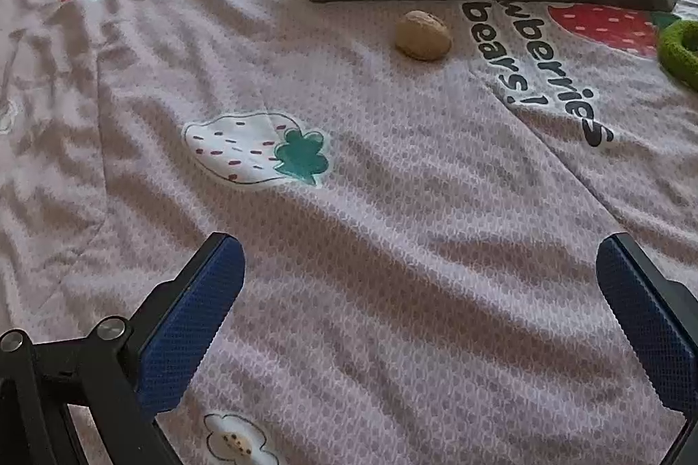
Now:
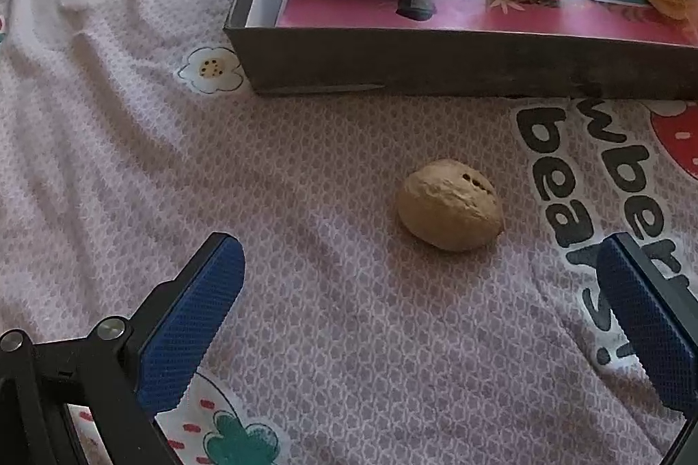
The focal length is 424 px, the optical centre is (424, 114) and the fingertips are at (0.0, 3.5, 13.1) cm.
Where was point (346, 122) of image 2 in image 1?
[366, 9]
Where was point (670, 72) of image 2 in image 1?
out of view
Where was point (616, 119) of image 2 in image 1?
[524, 8]
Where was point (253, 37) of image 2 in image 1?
out of view
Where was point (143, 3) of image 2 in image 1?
out of view
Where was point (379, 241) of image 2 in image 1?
[384, 53]
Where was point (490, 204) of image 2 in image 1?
[443, 28]
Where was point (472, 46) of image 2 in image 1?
out of view
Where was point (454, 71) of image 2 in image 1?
out of view
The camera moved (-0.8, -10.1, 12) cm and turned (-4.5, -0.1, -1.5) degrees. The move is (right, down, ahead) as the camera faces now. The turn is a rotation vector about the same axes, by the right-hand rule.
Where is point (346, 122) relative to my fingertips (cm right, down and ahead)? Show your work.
Same point in image 1: (366, 9)
Lens distortion: small
With the camera's turn undone = (366, 9) rotated by (4.5, 0.1, 1.5) degrees = (369, -29)
Disparity in y = -29 - 122 = -151 px
Pixels from centre = -29 - 114 = -143 px
Depth = (focal length * move down - pixels from centre * move ahead) / disparity = (424 * (-10.1) - (-143) * 12) / (-151) = (-4282.4 - (-1716)) / (-151) = -2566.4 / (-151) = 17.0 cm
Right of the camera = (x - centre x) * depth / focal length = (346 - 424) * 17.0 / 424 = -3.1 cm
Down from the camera = (y - centre y) * depth / focal length = (122 - 114) * 17.0 / 424 = 0.3 cm
From the fingertips = (right, down, depth) - fingertips = (-3.1, 0.3, 17.0) - (0.0, 3.5, 13.1) = (-3.1, -3.2, 3.9) cm
Would closing now pinch that exact spot? no
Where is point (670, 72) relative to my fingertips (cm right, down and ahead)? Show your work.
Same point in image 1: out of view, so can't triangulate
Depth by eye: about 16.3 cm
Right of the camera: about 10.8 cm
Down from the camera: about -1.8 cm
From the fingertips = (right, down, depth) - fingertips = (10.8, -1.8, 16.3) - (0.0, 3.5, 13.1) = (10.8, -5.3, 3.2) cm
Would closing now pinch that exact spot? no
